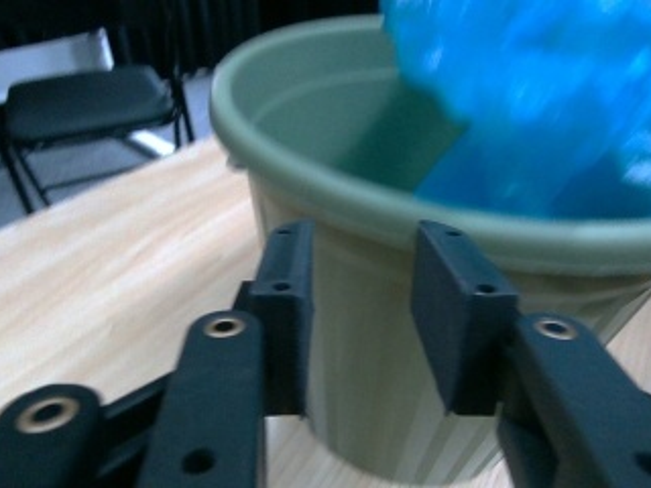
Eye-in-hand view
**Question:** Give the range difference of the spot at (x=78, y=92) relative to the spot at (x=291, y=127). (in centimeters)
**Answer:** Seen from the camera, the spot at (x=78, y=92) lies further off than the spot at (x=291, y=127) by about 88.6 cm.

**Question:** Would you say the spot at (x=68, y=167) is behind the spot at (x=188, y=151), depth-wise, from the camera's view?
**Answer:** yes

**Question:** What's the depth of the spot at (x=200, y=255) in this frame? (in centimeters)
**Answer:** The spot at (x=200, y=255) appears at a camera distance of 39.7 cm.

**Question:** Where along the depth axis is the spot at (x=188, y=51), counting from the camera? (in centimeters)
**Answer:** The range from the camera to the spot at (x=188, y=51) is 233.9 cm.

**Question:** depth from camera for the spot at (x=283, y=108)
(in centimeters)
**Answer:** From the viewpoint of this photo, the spot at (x=283, y=108) is 24.2 cm away.

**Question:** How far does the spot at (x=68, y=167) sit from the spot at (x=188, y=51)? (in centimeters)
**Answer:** distance from the spot at (x=188, y=51) to the spot at (x=68, y=167) is roughly 103.8 cm

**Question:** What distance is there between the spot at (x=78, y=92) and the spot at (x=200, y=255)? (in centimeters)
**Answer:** Measured point to point, the spot at (x=78, y=92) and the spot at (x=200, y=255) are 99.5 cm apart.

